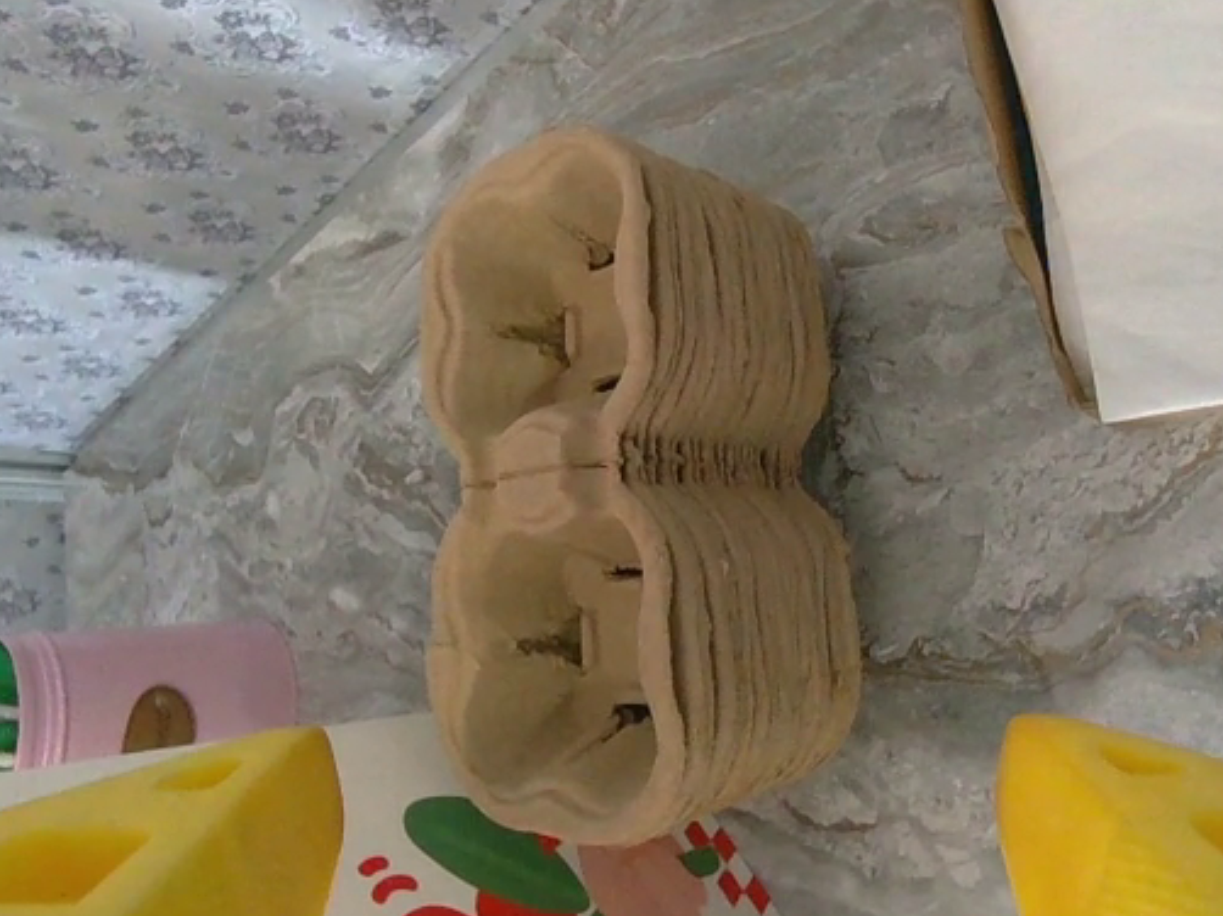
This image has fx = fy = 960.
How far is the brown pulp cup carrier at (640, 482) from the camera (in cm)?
27.1
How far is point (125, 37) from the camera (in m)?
0.518
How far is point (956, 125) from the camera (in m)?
0.365
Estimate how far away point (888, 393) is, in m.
0.368
